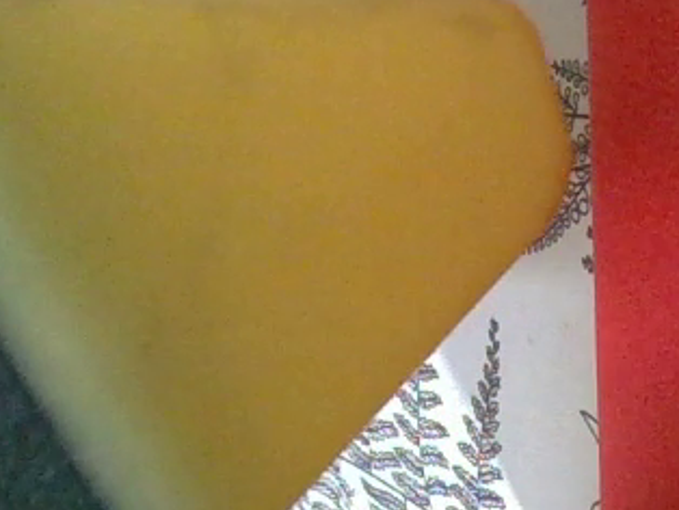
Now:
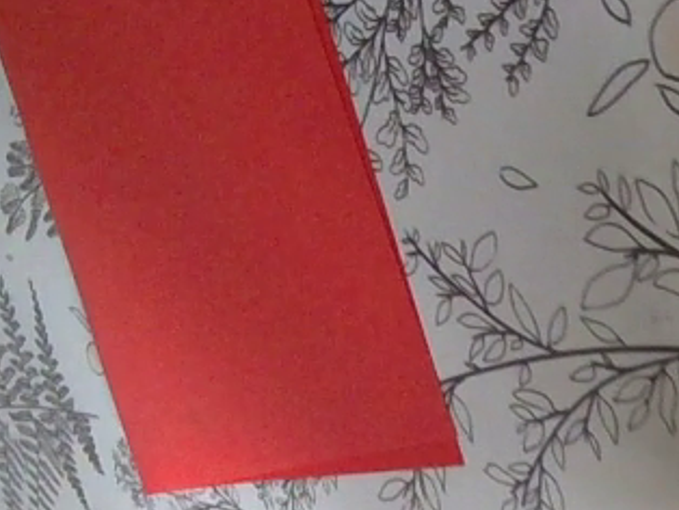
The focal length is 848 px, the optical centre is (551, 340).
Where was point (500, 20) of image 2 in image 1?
out of view
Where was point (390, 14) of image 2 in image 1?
out of view
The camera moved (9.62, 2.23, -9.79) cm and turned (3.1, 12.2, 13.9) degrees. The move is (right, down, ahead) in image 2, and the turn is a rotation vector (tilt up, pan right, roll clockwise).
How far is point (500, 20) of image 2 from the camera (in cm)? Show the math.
Match in image 1: out of view, so can't triangulate
Depth ≈ 10.0 cm
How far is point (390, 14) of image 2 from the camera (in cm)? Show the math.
Match in image 1: out of view, so can't triangulate
Depth ≈ 11.0 cm
